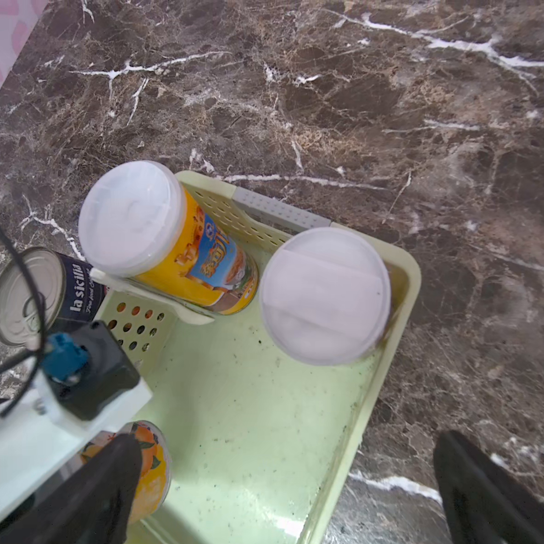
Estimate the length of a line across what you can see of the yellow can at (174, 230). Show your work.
Actual size ≈ 5.6 cm
Edge pixels: (154, 287), (188, 194)
Apparent size = √((188 − 154)² + (287 − 194)²) = 99 px
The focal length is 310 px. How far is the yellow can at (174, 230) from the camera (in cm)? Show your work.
Depth = focal length × actual size / apparent size = 310 × 5.6 / 99 = 17.5 cm
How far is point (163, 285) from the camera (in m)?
0.194
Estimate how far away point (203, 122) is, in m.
0.374
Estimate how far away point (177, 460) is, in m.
0.281
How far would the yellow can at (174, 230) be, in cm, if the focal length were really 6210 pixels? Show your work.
Depth = focal length × actual size / apparent size = 6210 × 5.6 / 99 = 351.3 cm
